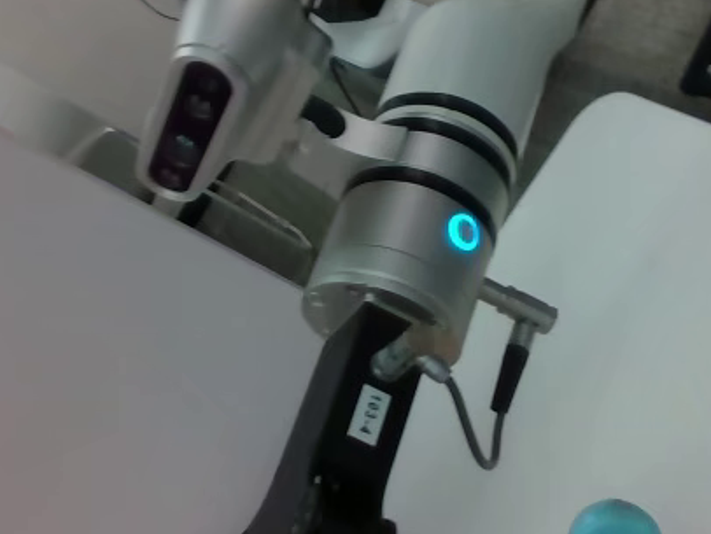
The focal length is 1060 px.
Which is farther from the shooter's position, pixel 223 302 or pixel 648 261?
pixel 223 302

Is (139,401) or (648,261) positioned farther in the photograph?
(139,401)

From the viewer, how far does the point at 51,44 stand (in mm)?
2434

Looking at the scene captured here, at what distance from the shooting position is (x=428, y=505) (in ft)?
1.921

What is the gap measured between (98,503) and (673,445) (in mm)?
341

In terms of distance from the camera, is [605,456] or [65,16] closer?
[605,456]

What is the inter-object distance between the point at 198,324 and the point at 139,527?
0.448 ft

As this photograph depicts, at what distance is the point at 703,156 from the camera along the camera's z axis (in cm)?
54.5

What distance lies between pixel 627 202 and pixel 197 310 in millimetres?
251

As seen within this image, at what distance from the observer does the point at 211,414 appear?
651 mm

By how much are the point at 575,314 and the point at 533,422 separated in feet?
0.203

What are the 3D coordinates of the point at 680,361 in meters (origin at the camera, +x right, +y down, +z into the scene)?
(0.151, 0.044, 0.501)

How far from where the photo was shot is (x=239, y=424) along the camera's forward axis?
0.662 m

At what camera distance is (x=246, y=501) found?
68.1 cm

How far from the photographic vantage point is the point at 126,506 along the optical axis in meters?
0.648

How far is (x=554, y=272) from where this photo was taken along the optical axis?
0.590m

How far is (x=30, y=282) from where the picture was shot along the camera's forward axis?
579 mm

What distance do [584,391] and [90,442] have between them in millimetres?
287

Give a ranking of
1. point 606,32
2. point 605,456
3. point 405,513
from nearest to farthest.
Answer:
point 605,456, point 405,513, point 606,32

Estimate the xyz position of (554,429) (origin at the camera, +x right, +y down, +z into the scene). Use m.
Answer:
(0.101, 0.083, 0.541)

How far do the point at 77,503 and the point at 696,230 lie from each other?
38.3 centimetres

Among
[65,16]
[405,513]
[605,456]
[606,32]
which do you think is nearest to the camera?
[605,456]

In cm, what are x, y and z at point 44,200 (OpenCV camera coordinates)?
(-16.6, -3.6, 57.1)
